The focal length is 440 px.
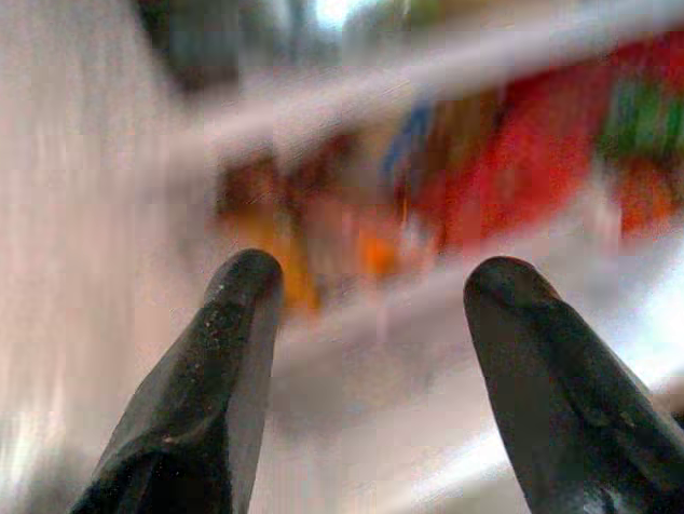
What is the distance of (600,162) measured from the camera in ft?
1.171

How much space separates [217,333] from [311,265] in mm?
289

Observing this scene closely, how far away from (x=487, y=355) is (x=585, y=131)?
0.320 metres

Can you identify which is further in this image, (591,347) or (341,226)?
(341,226)

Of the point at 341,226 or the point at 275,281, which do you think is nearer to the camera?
the point at 275,281

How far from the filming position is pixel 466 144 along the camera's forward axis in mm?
360

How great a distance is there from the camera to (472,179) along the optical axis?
364 millimetres

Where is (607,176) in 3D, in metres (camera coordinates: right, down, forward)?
(0.223, -0.068, 0.364)

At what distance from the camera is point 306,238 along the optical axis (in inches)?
13.85

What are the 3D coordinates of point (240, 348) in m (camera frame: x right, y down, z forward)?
(-0.016, 0.014, 0.067)

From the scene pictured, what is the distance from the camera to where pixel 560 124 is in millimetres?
343

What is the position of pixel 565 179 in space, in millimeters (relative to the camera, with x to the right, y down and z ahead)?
(182, -63, 354)

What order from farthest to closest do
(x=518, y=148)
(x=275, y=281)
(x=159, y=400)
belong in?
1. (x=518, y=148)
2. (x=275, y=281)
3. (x=159, y=400)

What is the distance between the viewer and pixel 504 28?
231mm

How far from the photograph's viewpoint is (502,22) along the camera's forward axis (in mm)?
230

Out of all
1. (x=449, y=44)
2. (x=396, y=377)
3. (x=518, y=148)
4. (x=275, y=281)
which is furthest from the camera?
(x=396, y=377)

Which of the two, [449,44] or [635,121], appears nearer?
[449,44]

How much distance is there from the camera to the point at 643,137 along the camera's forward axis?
35.6cm

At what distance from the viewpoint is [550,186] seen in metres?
0.353

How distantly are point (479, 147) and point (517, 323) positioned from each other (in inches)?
12.07

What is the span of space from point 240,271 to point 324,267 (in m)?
0.267

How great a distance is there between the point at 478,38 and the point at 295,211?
0.584ft

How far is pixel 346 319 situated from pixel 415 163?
0.471 feet
